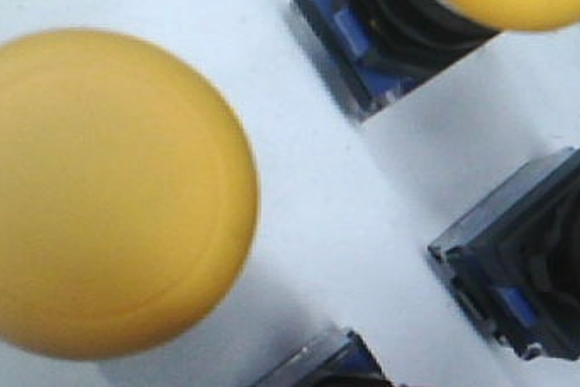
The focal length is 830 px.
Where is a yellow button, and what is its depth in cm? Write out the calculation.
Position in the image: (82, 182)
Endpoints: (83, 31), (83, 357)
Size in the image = 357 − 31 = 326 px
Actual size ≈ 3.7 cm
Distance from the camera = focal length × actual size / size in the image = 830 × 3.7 / 326 = 9.4 cm
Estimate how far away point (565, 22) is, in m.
0.12
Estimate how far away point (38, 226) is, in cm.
9.3
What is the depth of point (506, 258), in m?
0.15
